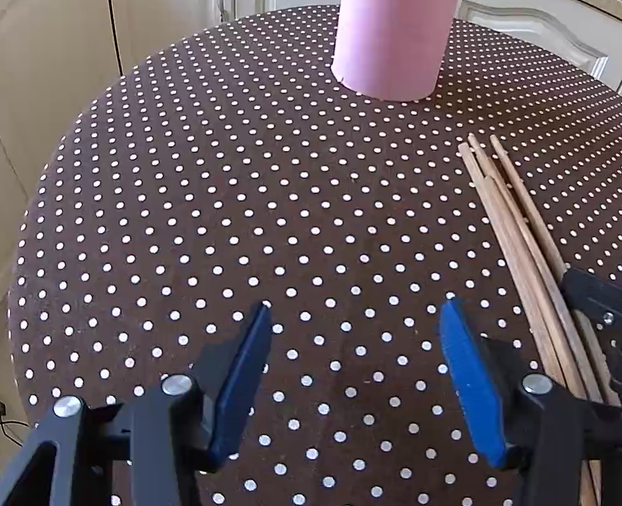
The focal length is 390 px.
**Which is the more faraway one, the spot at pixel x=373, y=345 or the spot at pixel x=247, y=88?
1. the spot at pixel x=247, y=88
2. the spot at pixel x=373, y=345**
1

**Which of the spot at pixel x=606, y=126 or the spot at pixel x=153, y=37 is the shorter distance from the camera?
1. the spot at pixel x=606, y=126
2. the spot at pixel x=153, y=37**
1

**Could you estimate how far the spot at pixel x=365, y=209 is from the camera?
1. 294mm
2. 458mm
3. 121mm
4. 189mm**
4

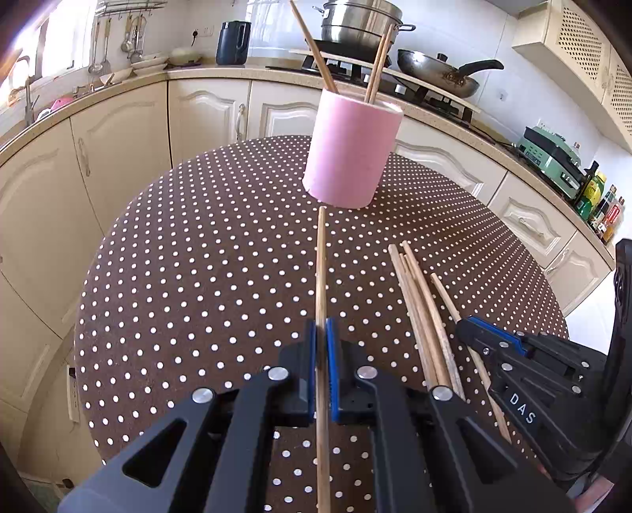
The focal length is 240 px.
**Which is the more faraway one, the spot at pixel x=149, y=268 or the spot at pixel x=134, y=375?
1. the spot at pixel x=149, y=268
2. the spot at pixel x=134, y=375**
1

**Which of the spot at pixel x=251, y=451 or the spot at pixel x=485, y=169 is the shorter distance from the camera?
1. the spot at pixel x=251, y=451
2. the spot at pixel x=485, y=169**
1

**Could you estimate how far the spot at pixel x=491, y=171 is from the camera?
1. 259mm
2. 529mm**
2

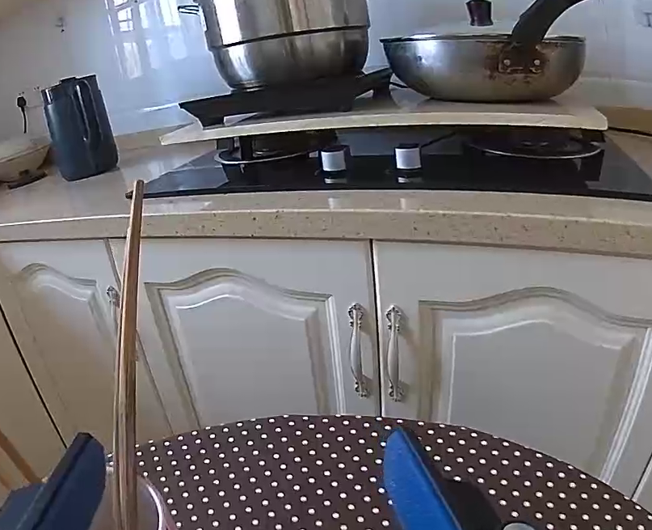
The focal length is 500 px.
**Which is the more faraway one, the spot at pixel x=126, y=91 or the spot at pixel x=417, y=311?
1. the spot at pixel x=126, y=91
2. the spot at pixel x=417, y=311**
1

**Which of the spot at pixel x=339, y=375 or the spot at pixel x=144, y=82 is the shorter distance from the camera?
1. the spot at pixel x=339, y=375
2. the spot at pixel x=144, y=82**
1

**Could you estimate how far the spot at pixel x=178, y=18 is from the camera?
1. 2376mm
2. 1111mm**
2

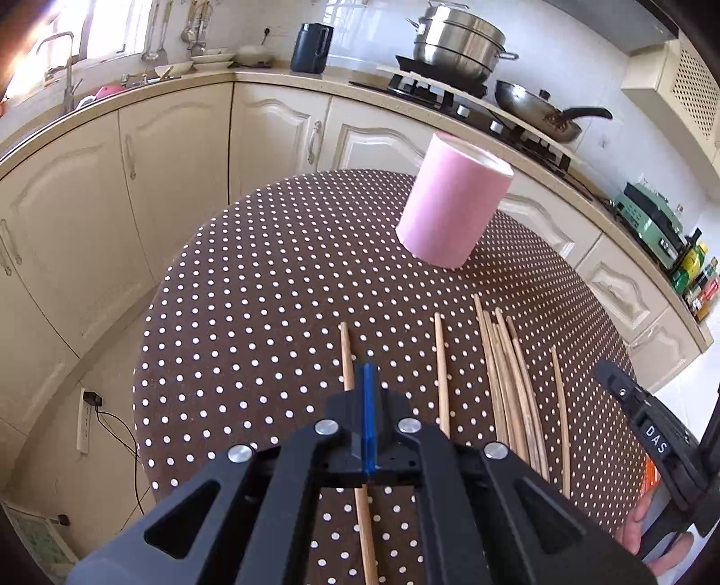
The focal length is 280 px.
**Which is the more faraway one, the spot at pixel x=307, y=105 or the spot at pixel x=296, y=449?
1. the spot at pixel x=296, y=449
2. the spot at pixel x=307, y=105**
2

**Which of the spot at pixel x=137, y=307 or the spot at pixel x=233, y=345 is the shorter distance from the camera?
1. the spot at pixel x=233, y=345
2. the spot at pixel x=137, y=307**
1

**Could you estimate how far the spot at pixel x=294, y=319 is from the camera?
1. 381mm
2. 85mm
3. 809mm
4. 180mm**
4

